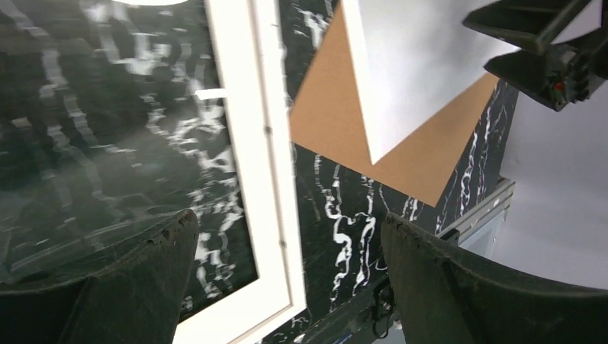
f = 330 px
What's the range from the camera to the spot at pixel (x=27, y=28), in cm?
14.7 centimeters
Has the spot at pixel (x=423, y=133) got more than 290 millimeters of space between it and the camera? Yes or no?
Yes
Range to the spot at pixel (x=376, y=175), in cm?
35.6 centimeters
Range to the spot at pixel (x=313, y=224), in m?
0.321 meters
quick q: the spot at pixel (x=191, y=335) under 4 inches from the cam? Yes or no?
No
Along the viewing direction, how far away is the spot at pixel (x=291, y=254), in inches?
11.8 inches
